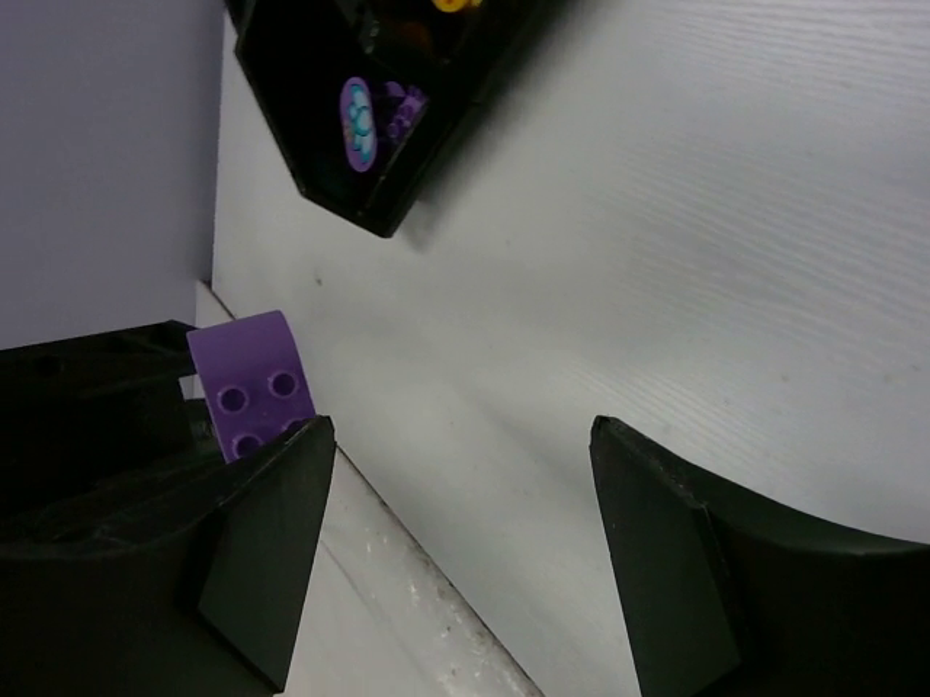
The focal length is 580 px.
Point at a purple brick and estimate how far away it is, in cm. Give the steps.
Position in the image: (247, 359)
Edges: (207, 397), (302, 368)
Size in the image = sqrt((302 - 207)^2 + (397 - 368)^2) = 99 px
Real size: about 3.0 cm
Distance from the camera = focal length * real size / size in the image = 580 * 3.0 / 99 = 17.6 cm
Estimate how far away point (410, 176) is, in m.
0.36
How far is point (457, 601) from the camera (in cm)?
43.7
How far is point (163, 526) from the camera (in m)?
0.08
